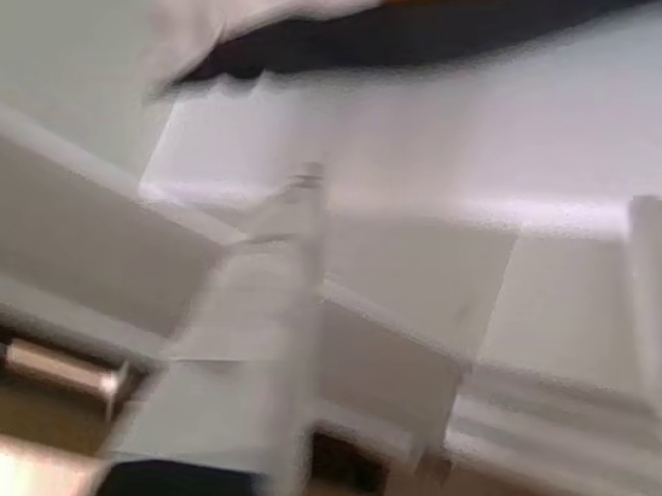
The point at (x=335, y=485) is at a depth of 962 mm.
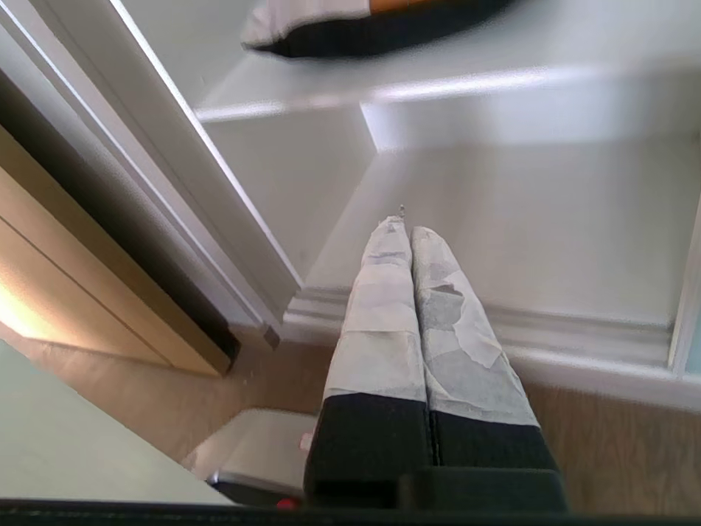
The point at (x=297, y=269) is at a depth of 1075 mm.
